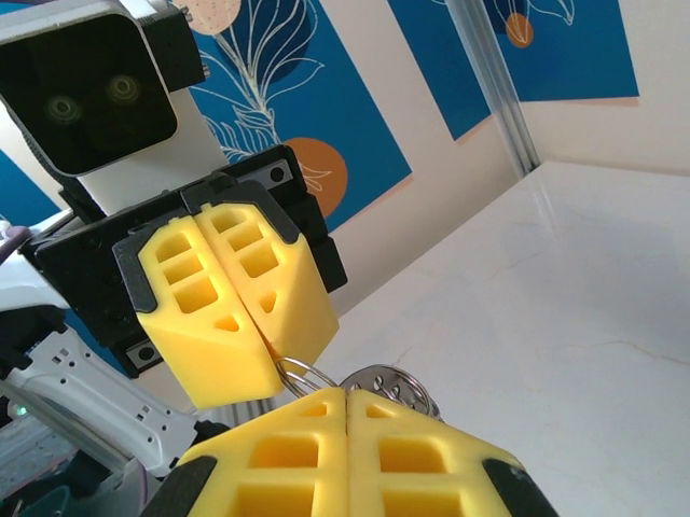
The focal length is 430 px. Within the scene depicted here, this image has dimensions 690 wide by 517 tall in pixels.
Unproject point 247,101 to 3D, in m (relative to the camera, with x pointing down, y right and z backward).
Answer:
(-0.261, -0.159, -0.704)

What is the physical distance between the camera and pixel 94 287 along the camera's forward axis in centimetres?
14.9

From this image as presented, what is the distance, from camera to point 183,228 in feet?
0.430

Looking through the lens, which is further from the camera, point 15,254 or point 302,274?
point 15,254

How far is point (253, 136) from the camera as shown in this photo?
722 millimetres

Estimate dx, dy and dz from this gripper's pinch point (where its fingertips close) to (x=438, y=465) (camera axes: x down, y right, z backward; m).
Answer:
(0.001, 0.015, 0.024)

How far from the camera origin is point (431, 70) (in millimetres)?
791

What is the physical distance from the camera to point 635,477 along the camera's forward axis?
1.197 ft

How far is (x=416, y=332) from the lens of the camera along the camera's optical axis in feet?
2.176

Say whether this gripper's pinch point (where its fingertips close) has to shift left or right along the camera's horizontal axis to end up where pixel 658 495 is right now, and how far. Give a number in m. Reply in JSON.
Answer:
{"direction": "right", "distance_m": 0.260}

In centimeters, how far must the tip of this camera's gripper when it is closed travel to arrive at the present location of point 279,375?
2.0

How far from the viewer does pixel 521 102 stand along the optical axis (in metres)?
0.829

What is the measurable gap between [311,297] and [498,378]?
18.39 inches

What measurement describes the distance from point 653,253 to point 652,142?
0.678 feet

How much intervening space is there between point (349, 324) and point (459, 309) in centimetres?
21.3

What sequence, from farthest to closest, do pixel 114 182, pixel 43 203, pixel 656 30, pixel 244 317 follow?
pixel 43 203
pixel 656 30
pixel 114 182
pixel 244 317

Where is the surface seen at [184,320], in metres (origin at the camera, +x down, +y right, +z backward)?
(0.016, -0.040, -0.107)

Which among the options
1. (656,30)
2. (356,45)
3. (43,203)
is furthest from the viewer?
(356,45)

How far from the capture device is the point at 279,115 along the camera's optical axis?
0.726 metres

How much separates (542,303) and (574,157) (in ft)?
1.230

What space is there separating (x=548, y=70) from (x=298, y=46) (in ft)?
1.406

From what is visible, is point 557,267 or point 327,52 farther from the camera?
point 327,52

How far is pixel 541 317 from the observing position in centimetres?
55.6

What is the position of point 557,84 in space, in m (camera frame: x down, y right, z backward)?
(-0.299, 0.369, -0.720)

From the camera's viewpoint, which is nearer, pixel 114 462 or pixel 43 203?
pixel 43 203

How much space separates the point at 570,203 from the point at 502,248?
13.7 centimetres

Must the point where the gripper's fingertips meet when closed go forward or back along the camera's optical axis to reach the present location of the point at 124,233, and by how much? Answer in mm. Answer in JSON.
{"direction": "forward", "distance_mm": 54}
